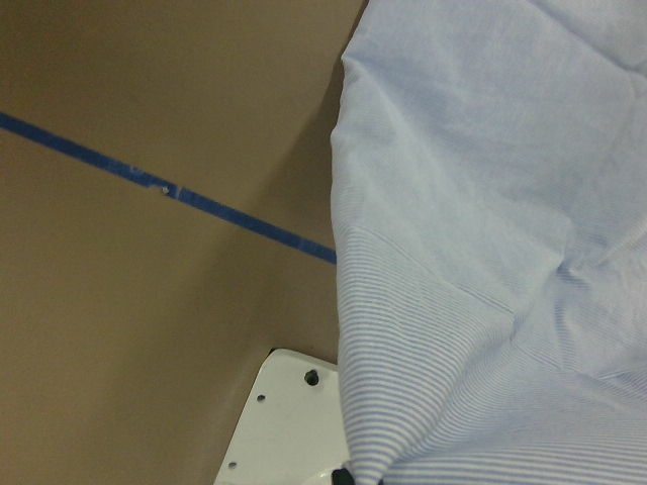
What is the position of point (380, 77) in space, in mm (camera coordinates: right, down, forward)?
(39, -116, 324)

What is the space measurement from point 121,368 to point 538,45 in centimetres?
38.0

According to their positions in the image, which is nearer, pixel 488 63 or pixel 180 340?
pixel 488 63

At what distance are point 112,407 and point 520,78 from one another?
38.4 cm

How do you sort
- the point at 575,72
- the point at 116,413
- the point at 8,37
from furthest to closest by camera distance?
the point at 116,413 → the point at 575,72 → the point at 8,37

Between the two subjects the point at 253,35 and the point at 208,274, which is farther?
the point at 208,274

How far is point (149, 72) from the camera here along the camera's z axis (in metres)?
0.316

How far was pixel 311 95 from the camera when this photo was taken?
330mm

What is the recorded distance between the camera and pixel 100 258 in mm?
335

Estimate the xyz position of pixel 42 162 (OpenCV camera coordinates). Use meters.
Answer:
(-0.190, -0.056, 0.317)

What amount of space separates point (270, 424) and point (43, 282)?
0.200 meters

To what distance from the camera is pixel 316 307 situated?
36.2 cm

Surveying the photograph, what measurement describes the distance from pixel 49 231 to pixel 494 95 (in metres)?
0.324

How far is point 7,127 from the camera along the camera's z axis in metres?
0.310

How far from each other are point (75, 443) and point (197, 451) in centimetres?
9.2

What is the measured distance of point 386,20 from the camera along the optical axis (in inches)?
12.53

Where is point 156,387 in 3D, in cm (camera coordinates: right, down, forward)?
(-12.9, 10.9, 36.1)

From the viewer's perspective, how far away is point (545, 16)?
12.68 inches

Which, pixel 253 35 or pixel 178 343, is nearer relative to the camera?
pixel 253 35

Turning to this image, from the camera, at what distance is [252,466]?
0.380 m

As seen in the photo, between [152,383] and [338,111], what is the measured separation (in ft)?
0.809

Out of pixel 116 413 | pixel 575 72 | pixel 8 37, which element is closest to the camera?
pixel 8 37

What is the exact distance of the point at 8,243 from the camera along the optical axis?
0.325m
